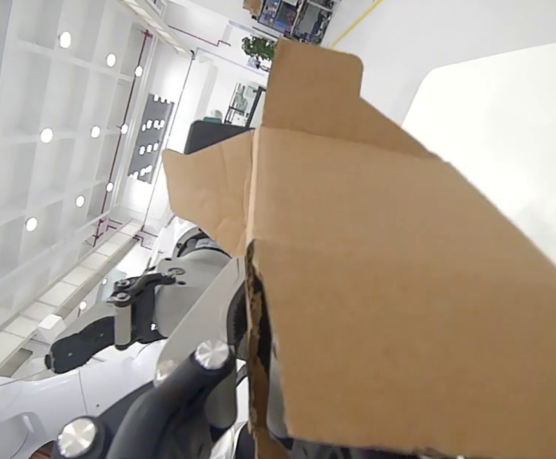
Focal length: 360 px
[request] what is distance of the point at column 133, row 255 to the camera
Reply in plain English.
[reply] That's 6.622 metres.
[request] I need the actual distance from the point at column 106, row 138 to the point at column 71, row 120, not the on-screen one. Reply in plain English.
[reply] It's about 1.018 metres.
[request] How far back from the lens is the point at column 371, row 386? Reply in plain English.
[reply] It's 0.066 metres away.
